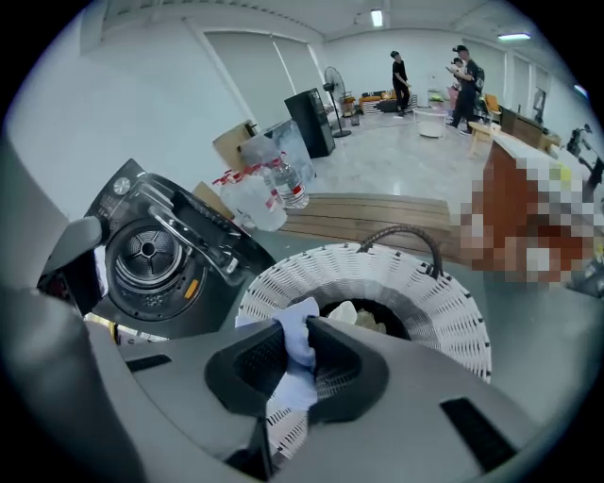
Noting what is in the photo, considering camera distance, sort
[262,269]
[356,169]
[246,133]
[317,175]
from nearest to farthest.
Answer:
1. [262,269]
2. [246,133]
3. [356,169]
4. [317,175]

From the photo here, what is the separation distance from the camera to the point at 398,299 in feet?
0.950

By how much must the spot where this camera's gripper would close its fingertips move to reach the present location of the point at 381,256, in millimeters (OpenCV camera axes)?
(145, -34, 123)

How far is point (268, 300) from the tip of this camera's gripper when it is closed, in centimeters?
24.5

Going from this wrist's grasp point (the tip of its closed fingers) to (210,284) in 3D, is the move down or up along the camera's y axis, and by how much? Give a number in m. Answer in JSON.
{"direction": "down", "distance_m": 0.153}

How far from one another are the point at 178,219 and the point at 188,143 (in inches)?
55.61

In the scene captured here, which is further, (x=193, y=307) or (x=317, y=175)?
(x=317, y=175)

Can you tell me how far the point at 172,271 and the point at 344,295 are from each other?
113.5 cm

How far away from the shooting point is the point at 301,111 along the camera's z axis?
164.8cm

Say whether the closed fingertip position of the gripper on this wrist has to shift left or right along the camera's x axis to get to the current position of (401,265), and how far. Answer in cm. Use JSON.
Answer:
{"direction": "right", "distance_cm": 17.6}

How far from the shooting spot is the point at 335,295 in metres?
0.415

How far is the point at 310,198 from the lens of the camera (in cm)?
134.1

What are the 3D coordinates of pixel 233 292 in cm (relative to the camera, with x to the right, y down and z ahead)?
(-41.3, 28.9, 79.1)

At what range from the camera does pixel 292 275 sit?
0.320m

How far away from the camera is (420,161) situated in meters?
1.297

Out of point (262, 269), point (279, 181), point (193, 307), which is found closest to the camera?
point (262, 269)

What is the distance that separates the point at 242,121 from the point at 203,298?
6.150 feet

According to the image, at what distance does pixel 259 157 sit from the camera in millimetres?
1327

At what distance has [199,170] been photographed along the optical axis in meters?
1.095

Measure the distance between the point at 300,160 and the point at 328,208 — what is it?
78.7cm

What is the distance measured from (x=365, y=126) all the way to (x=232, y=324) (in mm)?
4136

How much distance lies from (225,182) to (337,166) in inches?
59.72

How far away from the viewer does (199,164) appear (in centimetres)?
108.1

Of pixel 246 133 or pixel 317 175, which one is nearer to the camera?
pixel 246 133

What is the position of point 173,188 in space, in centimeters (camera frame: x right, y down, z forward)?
(-21.7, -9.6, 18.3)

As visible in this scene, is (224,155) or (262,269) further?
(224,155)

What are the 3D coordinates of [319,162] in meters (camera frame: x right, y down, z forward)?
(0.277, -1.312, 2.080)
